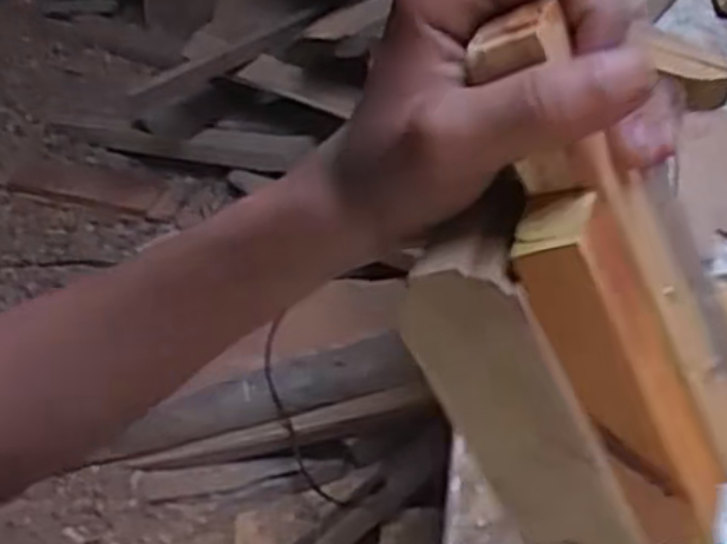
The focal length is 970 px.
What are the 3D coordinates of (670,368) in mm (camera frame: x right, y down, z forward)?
(83, 26, 257)

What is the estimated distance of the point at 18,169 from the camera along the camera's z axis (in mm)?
1894

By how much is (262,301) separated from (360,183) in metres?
0.070

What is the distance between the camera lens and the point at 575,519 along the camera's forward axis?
27.2cm

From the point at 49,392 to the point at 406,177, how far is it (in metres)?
0.176

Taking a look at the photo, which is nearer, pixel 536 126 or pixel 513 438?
pixel 536 126

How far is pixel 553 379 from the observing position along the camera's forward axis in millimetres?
248

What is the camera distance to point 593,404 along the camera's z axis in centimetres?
25.3

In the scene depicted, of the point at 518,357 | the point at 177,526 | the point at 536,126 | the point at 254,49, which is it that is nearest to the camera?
the point at 536,126

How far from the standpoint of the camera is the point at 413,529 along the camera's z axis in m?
1.242

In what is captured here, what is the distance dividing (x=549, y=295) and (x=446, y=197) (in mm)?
37

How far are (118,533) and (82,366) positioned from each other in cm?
101.1

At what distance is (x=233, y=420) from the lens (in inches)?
52.59

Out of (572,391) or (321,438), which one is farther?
(321,438)

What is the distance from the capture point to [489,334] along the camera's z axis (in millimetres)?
248

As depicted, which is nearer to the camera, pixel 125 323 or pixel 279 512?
pixel 125 323

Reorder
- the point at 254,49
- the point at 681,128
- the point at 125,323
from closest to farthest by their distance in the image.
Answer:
the point at 125,323
the point at 681,128
the point at 254,49

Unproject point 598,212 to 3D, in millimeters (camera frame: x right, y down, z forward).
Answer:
(59, -15, 236)

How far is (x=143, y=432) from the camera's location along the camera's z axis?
4.387 feet

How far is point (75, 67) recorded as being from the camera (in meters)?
2.193

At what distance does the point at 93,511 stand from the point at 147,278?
107.3cm

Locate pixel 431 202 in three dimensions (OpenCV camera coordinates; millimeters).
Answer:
(18, -18, 252)
